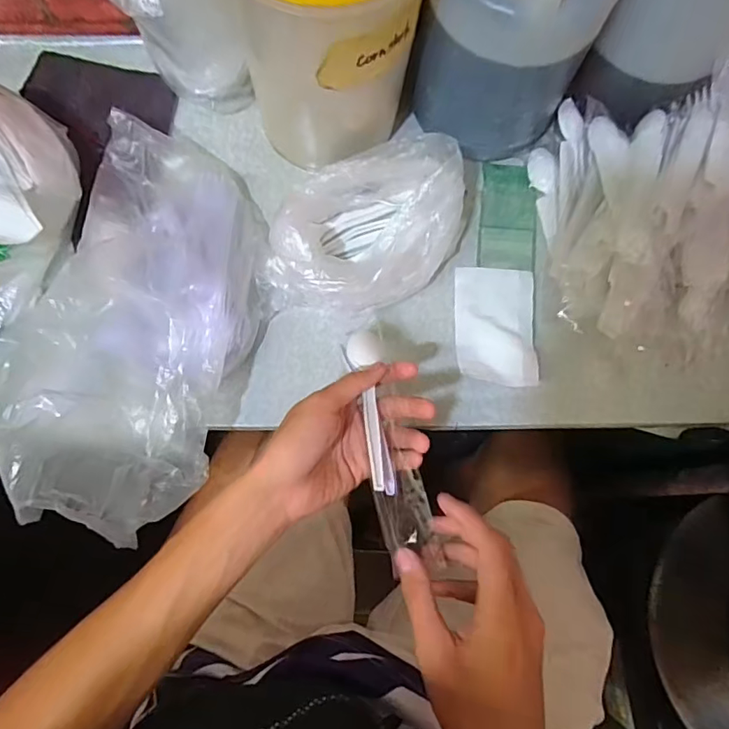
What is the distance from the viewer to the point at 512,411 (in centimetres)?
50.8

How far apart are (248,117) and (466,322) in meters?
0.321

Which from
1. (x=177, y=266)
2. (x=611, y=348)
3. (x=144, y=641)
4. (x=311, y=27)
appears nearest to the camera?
(x=144, y=641)

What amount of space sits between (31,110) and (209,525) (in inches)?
16.60

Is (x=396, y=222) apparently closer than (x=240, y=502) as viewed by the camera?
No

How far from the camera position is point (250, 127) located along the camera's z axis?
565 millimetres

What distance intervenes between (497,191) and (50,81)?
0.479 meters

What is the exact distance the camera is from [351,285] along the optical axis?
18.41 inches

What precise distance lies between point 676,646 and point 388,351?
0.625 meters

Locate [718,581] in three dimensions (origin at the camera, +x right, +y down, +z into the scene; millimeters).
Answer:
(478, 296, 693)

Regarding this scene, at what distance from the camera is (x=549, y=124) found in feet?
1.817

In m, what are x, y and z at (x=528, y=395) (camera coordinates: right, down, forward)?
(0.161, 0.032, 0.514)

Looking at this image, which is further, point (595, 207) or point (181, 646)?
point (595, 207)

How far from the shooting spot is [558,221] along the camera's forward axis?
0.535m

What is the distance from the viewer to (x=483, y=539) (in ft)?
1.050

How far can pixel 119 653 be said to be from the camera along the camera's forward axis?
12.20 inches

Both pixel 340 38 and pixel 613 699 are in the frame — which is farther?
pixel 613 699

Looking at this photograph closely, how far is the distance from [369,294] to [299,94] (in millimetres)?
183

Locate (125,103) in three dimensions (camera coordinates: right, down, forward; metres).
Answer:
(-0.252, -0.271, 0.553)

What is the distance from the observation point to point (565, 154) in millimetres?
542

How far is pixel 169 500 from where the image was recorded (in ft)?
1.464

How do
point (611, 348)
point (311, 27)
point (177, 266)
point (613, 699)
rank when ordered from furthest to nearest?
point (613, 699) > point (611, 348) > point (177, 266) > point (311, 27)

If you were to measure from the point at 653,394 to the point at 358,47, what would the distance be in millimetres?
405
